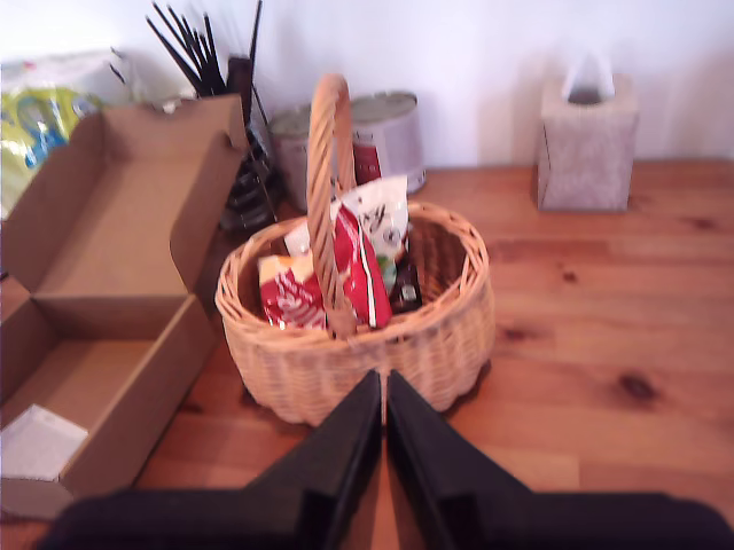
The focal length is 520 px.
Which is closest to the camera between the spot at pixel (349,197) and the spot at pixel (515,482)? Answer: The spot at pixel (515,482).
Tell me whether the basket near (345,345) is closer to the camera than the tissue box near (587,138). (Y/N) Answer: Y.
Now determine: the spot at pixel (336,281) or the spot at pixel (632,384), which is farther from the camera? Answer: The spot at pixel (632,384).
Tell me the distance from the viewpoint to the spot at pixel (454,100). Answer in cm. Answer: 70.0 centimetres.
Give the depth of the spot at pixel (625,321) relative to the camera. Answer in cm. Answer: 46.6 centimetres.
